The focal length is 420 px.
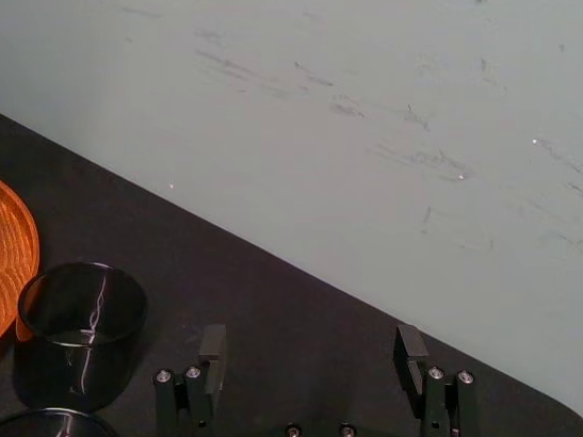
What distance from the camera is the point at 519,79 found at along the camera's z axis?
33.0 cm

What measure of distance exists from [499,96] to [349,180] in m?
0.146

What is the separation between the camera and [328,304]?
40.6 cm

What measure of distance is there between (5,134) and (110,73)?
5.58 inches

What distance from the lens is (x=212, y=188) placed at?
0.450m

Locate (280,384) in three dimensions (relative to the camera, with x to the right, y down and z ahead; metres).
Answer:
(-0.008, 0.121, 0.306)

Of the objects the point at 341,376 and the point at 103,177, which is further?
the point at 103,177

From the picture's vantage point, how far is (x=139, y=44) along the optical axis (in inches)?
16.57

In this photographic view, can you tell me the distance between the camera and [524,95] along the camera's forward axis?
332mm

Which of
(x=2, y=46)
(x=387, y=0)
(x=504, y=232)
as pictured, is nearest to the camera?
(x=387, y=0)

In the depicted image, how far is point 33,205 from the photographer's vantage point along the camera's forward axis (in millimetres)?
379

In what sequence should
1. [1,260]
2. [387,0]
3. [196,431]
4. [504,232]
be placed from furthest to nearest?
1. [504,232]
2. [387,0]
3. [1,260]
4. [196,431]

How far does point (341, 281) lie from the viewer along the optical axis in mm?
441

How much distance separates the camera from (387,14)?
13.51 inches

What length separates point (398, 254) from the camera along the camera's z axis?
0.412m

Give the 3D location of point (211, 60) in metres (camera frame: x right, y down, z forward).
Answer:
(-0.077, -0.153, 0.404)

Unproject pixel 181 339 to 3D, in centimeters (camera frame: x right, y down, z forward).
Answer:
(-8.0, 8.9, 30.9)

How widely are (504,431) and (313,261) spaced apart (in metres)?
0.224

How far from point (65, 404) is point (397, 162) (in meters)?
0.309

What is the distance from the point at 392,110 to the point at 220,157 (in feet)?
0.589

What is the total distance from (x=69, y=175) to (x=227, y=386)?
28.9 cm

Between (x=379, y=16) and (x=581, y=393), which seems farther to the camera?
(x=581, y=393)

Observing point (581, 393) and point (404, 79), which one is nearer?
point (404, 79)
